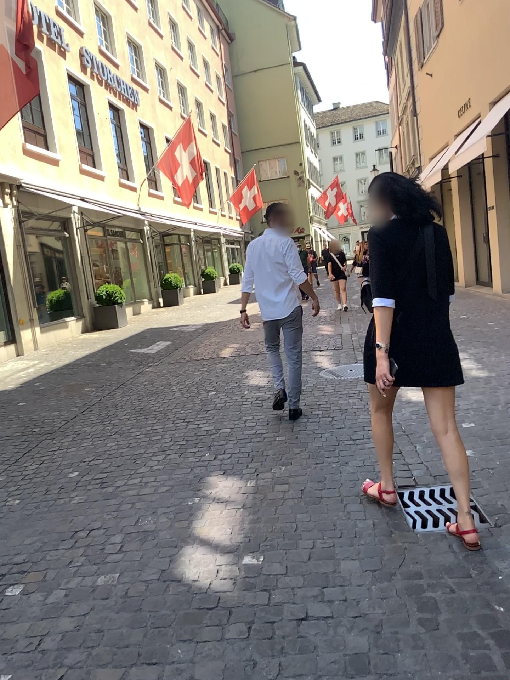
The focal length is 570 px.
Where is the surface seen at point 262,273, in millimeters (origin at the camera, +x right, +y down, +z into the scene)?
(55, -509, 4480)

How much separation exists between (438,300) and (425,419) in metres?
1.78

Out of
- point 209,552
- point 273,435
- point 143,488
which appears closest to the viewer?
point 209,552

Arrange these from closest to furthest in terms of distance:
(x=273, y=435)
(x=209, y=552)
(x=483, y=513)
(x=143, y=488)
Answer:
1. (x=209, y=552)
2. (x=483, y=513)
3. (x=143, y=488)
4. (x=273, y=435)

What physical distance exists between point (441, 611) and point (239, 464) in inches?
74.3

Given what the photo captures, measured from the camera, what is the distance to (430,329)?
2.52 metres

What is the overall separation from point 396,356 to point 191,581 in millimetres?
1326

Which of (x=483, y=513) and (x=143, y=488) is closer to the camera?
(x=483, y=513)

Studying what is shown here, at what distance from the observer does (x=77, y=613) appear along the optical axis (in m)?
2.28

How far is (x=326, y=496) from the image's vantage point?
3.17 metres

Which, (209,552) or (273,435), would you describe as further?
(273,435)

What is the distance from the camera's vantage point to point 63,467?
4.25 m

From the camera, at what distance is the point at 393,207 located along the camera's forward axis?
99.3 inches

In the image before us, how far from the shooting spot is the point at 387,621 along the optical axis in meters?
2.04

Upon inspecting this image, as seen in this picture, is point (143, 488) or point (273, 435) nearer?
point (143, 488)

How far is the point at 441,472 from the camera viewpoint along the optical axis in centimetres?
340

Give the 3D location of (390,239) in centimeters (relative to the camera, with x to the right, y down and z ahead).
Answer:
(59, -43, 247)

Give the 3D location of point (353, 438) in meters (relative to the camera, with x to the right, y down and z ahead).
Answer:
(0.71, 0.73, 4.13)

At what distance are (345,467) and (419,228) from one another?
171cm

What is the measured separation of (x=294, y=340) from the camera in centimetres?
455

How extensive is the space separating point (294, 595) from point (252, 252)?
2.89 meters

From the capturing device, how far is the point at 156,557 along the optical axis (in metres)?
2.65

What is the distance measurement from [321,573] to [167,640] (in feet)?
2.27
